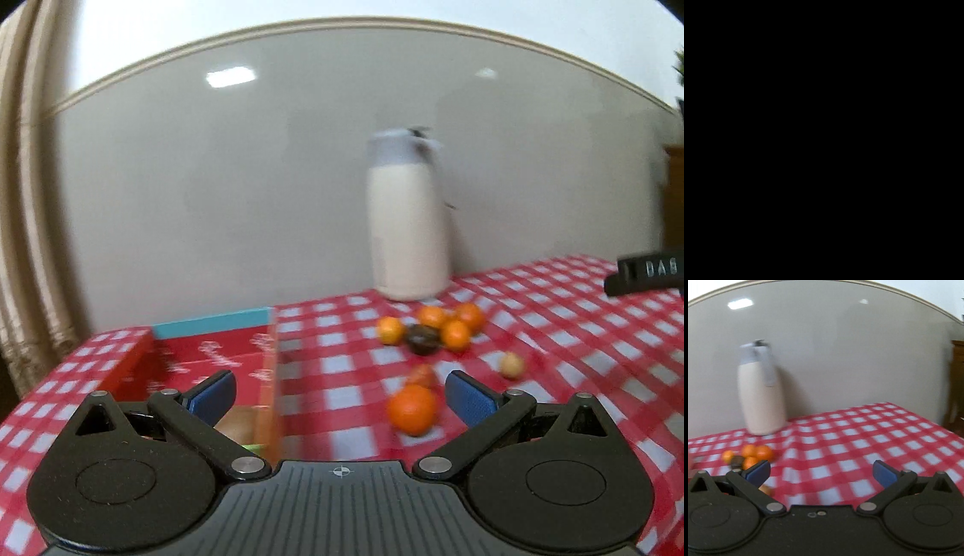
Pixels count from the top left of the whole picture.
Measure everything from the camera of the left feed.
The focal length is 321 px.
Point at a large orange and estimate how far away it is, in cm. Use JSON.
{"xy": [411, 409], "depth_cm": 21.3}
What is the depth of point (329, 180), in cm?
55.1
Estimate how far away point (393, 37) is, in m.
0.475
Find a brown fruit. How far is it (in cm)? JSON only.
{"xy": [422, 340], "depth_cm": 32.8}
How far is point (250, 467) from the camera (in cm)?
6.0
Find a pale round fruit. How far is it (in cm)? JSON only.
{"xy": [510, 364], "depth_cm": 25.4}
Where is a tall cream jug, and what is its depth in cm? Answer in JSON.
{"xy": [408, 218], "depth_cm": 44.5}
